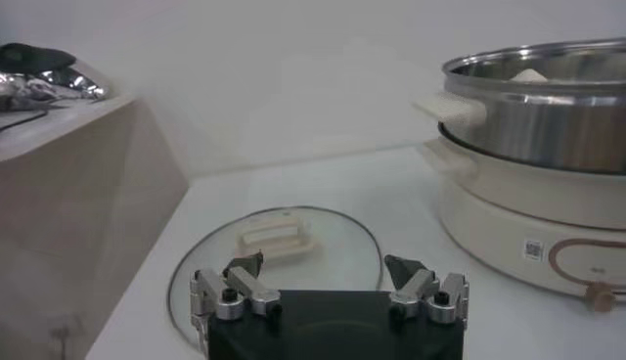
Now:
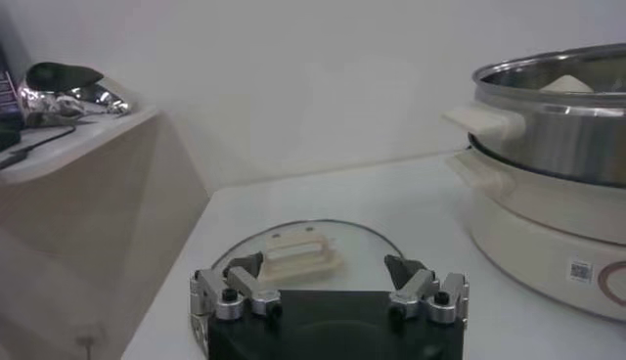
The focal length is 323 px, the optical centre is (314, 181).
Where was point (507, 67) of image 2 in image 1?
[475, 60]
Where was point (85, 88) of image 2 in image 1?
[58, 72]
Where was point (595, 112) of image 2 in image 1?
[549, 100]
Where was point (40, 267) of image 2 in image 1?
[9, 258]
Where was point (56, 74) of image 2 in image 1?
[25, 57]
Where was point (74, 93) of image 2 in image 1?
[46, 76]
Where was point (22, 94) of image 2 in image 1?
out of view
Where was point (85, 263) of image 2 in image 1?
[58, 253]
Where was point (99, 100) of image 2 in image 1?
[73, 84]
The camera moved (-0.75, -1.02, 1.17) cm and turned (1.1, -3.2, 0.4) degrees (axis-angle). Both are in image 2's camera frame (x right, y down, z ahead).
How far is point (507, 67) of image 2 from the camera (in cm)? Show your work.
Match in image 1: (475, 60)
Lens distortion: small
With the camera's turn undone = (475, 60) rotated by (-1.1, 3.2, -0.4) degrees = (496, 62)
Disparity in x = 496 - 507 = -11 px
Pixels from centre = 496 - 314 = 182 px
Depth = (focal length × move right - pixels from centre × move ahead) / disparity = (323 × (-0.75) - 182 × 1.17) / (-11) = (-242.25 - 212.94) / (-11) = -455.19 / (-11) = 41.4 cm
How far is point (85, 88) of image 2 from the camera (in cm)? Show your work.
Match in image 1: (58, 72)
Lens distortion: small
With the camera's turn undone = (58, 72) rotated by (-1.1, 3.2, -0.4) degrees = (87, 85)
Disparity in y = 85 - 88 = -3 px, too small to triangulate
Depth ≈ 57.9 cm
